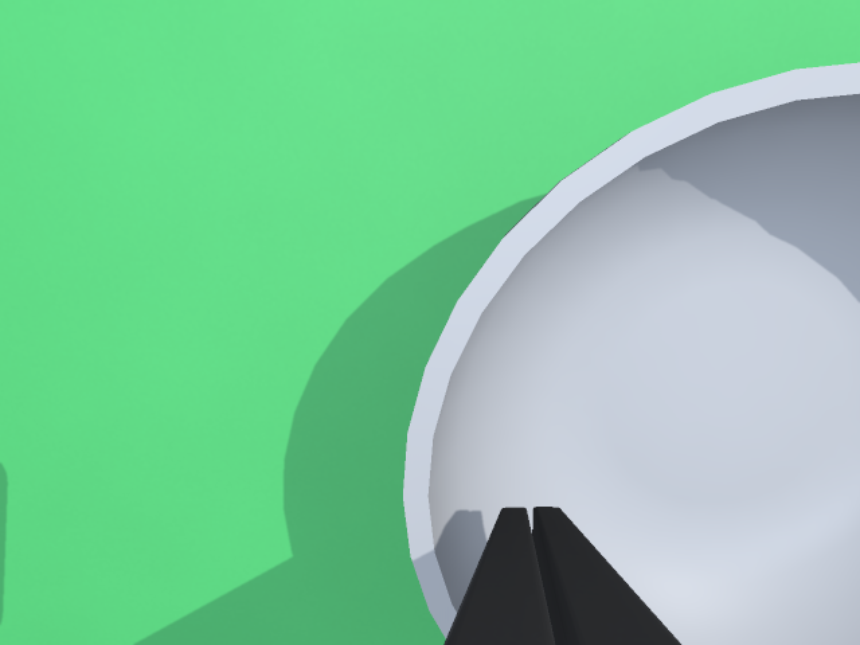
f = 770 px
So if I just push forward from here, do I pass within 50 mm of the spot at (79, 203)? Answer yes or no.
no

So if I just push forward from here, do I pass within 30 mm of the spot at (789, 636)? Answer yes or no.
no

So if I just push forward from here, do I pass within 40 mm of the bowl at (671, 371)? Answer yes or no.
yes

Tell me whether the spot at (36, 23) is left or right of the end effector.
left

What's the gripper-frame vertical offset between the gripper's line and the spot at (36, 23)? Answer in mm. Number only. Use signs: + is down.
-60

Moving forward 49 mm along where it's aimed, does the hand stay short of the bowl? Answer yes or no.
no

